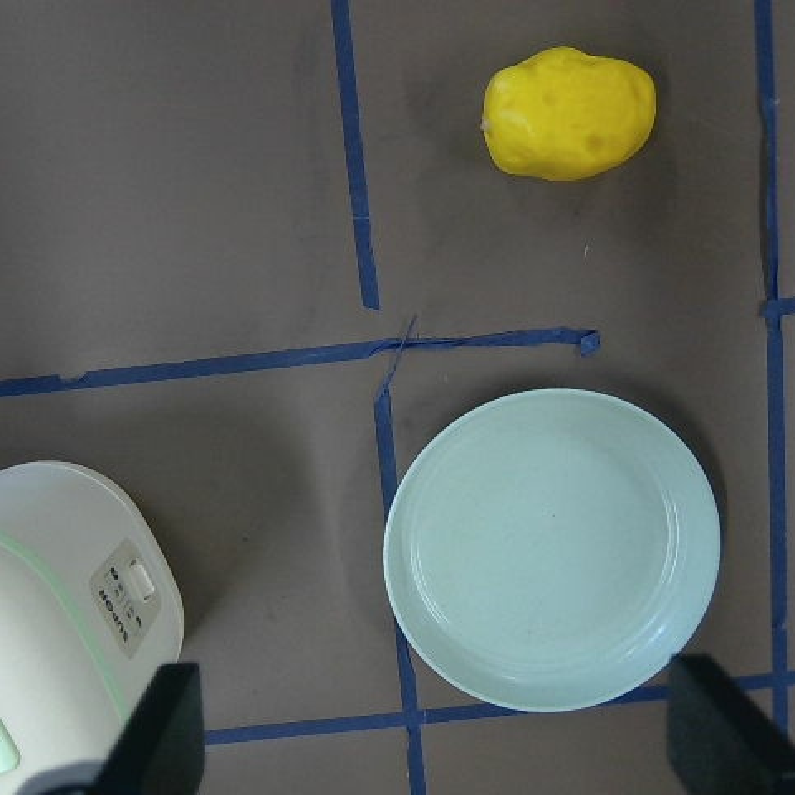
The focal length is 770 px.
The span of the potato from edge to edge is 9 cm.
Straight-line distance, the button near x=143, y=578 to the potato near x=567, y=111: 32 cm.
